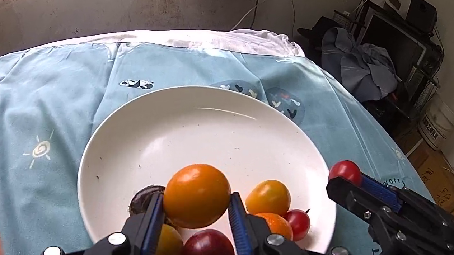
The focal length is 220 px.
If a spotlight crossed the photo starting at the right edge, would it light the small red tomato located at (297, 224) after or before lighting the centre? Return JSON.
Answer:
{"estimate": "before"}
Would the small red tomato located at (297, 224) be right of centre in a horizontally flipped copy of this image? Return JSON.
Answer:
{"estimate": "no"}
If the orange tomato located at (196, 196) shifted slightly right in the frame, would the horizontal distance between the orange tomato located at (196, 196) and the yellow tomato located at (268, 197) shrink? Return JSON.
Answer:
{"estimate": "yes"}
